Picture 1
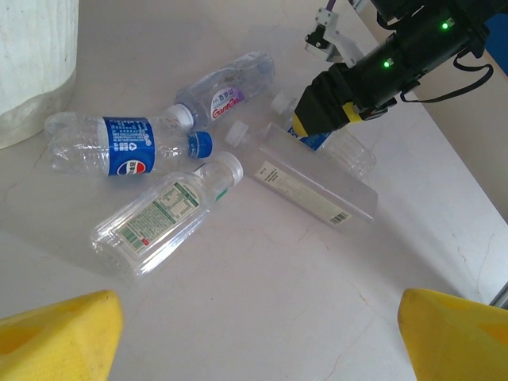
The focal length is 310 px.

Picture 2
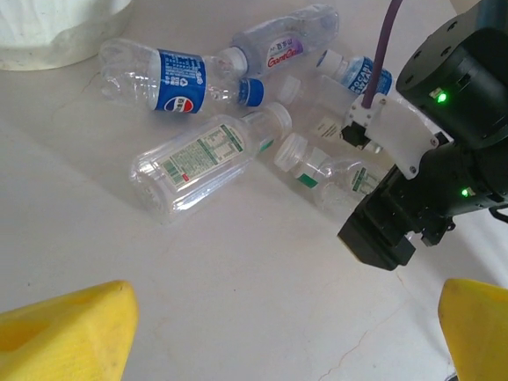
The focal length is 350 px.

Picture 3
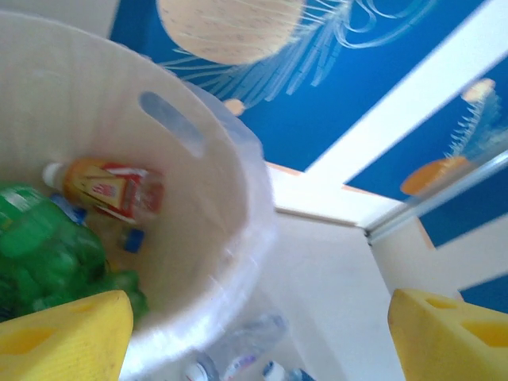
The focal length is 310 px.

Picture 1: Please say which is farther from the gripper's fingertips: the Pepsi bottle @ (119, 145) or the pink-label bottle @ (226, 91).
The pink-label bottle.
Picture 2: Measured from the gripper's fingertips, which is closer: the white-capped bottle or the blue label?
The white-capped bottle.
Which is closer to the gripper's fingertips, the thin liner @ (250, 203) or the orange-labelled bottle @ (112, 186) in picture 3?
The thin liner.
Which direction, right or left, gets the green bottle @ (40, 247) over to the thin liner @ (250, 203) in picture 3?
Right.
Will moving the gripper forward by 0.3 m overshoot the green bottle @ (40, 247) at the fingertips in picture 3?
Yes.
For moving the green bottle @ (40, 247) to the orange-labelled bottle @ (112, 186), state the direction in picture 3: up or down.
Up.
